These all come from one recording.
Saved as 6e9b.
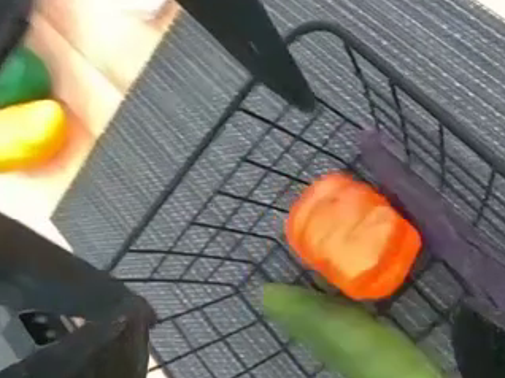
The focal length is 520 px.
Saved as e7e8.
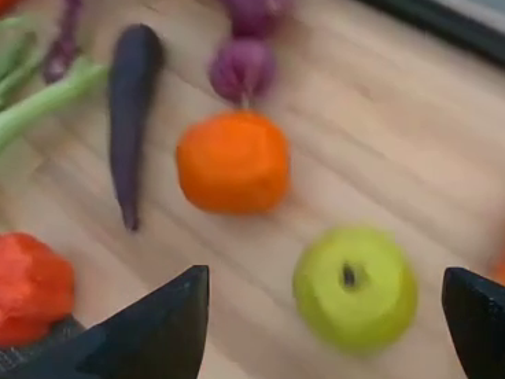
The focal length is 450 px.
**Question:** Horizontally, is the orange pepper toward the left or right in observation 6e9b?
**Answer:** right

